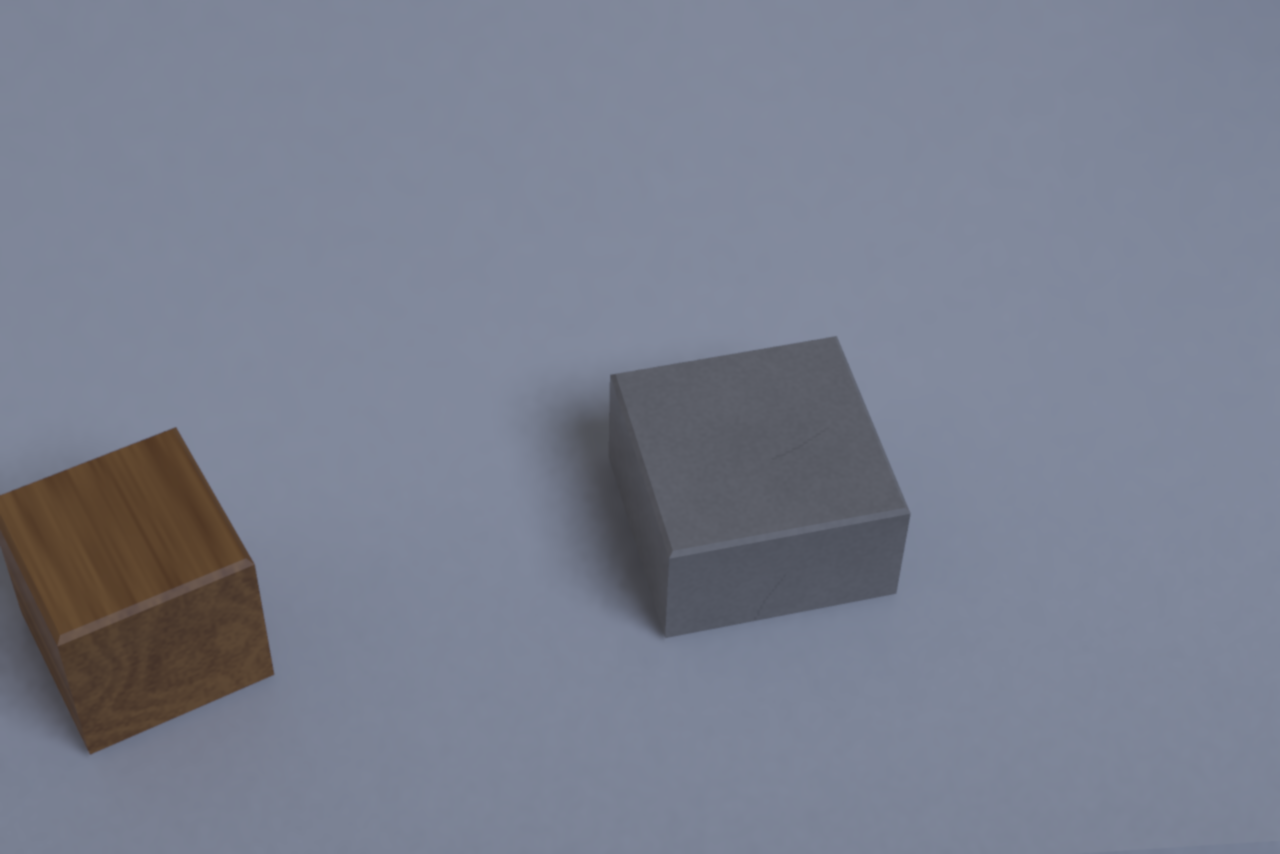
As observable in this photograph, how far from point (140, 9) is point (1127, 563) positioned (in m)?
0.198

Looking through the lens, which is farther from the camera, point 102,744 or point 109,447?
point 109,447

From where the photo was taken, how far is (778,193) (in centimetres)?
37.2

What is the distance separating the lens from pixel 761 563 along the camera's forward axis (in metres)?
0.304

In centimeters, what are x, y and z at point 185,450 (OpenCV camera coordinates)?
(-6.0, 0.3, 29.9)

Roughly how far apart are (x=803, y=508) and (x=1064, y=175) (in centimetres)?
10.2

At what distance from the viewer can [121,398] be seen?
0.339 meters

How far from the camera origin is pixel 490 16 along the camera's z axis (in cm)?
39.9

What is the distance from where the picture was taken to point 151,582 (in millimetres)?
285

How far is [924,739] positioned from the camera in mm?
303

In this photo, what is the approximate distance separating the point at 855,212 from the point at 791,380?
0.195 feet

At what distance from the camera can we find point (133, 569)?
0.286 meters

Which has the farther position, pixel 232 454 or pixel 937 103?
pixel 937 103

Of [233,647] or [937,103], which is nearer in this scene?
[233,647]

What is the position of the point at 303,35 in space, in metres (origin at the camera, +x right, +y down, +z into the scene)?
(-0.059, -0.068, 0.395)

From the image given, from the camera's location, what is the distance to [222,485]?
0.329 meters

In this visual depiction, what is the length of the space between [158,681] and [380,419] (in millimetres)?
60

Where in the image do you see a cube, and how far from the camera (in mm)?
[134, 588], 284 mm
